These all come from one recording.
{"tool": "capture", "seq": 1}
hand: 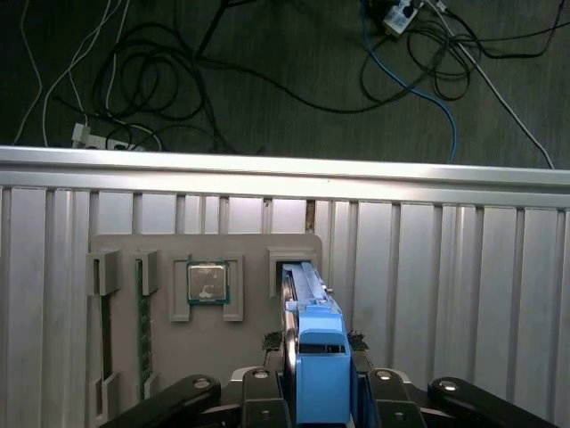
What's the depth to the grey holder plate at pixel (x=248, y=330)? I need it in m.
0.319
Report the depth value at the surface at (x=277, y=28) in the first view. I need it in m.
1.134
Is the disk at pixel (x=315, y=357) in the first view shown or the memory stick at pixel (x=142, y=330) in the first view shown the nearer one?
disk
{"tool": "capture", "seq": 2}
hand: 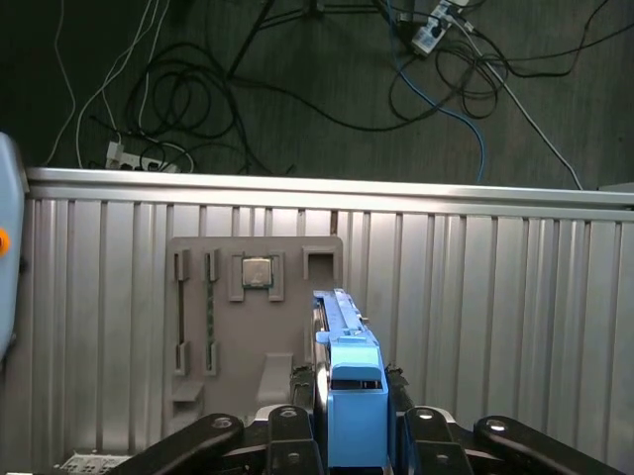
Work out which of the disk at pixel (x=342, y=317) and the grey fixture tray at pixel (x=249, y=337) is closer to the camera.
disk
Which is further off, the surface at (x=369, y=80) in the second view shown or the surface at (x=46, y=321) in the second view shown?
surface at (x=369, y=80) in the second view shown
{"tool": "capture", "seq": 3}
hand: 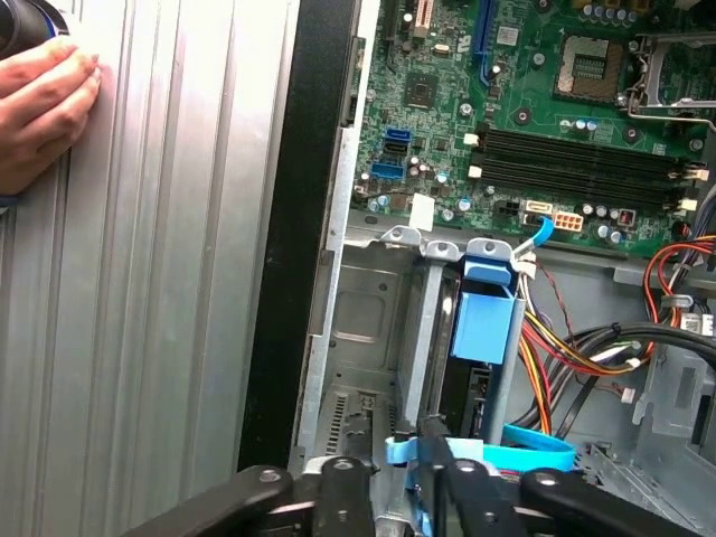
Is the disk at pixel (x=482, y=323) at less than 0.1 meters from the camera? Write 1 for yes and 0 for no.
0
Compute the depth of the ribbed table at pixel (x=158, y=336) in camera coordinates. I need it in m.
0.346
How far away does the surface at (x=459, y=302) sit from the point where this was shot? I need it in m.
0.177
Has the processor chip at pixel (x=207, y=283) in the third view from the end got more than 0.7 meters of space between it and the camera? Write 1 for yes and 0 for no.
0
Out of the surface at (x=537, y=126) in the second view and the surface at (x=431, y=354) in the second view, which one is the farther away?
surface at (x=537, y=126) in the second view
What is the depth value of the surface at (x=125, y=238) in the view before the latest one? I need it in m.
0.472
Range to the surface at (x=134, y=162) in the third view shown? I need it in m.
0.336
